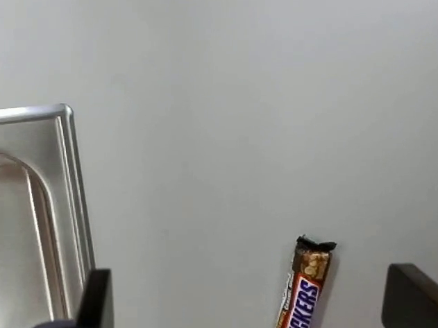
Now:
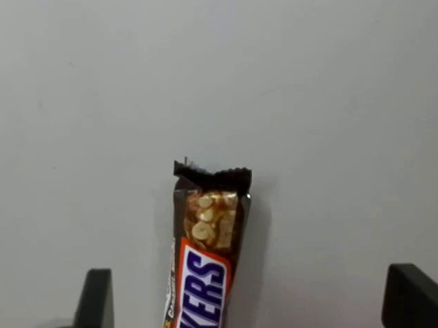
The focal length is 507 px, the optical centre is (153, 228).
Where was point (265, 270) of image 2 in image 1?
[334, 288]
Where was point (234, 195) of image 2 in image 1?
[327, 254]
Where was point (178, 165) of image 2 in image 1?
[300, 237]
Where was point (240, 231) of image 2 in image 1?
[327, 270]
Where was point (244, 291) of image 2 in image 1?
[324, 301]
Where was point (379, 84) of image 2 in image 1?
[401, 202]
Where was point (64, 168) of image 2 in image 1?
[238, 232]
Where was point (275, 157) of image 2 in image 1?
[345, 233]
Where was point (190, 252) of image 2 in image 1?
[302, 280]
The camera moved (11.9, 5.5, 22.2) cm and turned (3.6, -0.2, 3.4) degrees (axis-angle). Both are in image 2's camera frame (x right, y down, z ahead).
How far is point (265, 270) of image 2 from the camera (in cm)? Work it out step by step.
In image 1: (334, 288)
Lens distortion: small
Without the rotation = (334, 288) rotated by (-3.6, 0.2, -3.4) degrees = (342, 310)
Shift in x = 342 - 265 = 77 px
Pixels from centre = 342 - 153 = 189 px
Depth = (focal length · move right - pixels from centre · move ahead) / shift = (507 · 11.9 - 189 · 22.2) / 77 = (6033.3 - 4195.8) / 77 = 1837.5 / 77 = 23.9 cm
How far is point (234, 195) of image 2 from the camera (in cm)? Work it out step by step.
In image 1: (327, 254)
Lens distortion: small
Without the rotation = (327, 254) rotated by (-3.6, 0.2, -3.4) degrees = (332, 276)
Shift in x = 332 - 234 = 98 px
Pixels from centre = 332 - 153 = 179 px
Depth = (focal length · move right - pixels from centre · move ahead) / shift = (507 · 11.9 - 179 · 22.2) / 98 = (6033.3 - 3973.8) / 98 = 2059.5 / 98 = 21.0 cm
